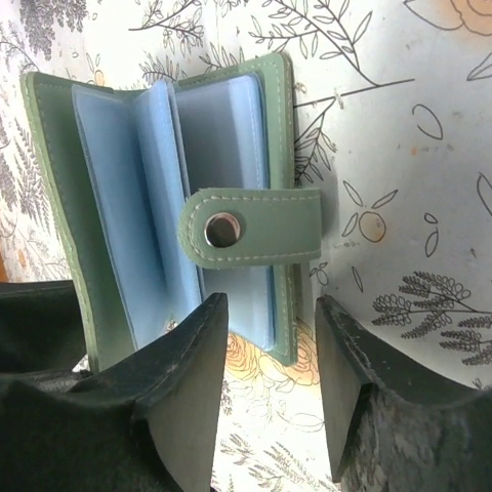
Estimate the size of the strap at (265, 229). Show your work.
Physical size ≈ 4.2 cm
Opposite edges: (179, 229), (321, 229)
Size in the image = 321 − 179 = 142 px
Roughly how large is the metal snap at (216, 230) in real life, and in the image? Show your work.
Physical size ≈ 1.0 cm
Opposite edges: (204, 230), (241, 230)
Size in the image = 241 − 204 = 37 px
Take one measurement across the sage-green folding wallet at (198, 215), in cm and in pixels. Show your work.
Physical size ≈ 7.6 cm
Opposite edges: (58, 226), (320, 206)
Size in the image = √((320 − 58)² + (226 − 206)²) = 263 px
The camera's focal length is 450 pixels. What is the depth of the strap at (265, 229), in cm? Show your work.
Depth = focal length × physical size ÷ size in the image = 450 × 4.2 ÷ 142 = 13.3 cm
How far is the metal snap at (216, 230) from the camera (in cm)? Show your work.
Depth = focal length × physical size ÷ size in the image = 450 × 1.0 ÷ 37 = 12.2 cm
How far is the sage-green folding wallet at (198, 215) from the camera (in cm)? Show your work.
Depth = focal length × physical size ÷ size in the image = 450 × 7.6 ÷ 263 = 13.0 cm
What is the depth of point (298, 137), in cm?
14.1
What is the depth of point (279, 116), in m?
0.139
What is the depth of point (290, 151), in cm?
14.1
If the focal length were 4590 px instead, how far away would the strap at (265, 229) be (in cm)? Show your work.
Depth = focal length × physical size ÷ size in the image = 4590 × 4.2 ÷ 142 = 135.8 cm
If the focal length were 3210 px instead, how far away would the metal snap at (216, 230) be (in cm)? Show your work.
Depth = focal length × physical size ÷ size in the image = 3210 × 1.0 ÷ 37 = 86.8 cm
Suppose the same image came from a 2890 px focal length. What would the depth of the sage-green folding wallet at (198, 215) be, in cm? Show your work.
Depth = focal length × physical size ÷ size in the image = 2890 × 7.6 ÷ 263 = 83.5 cm
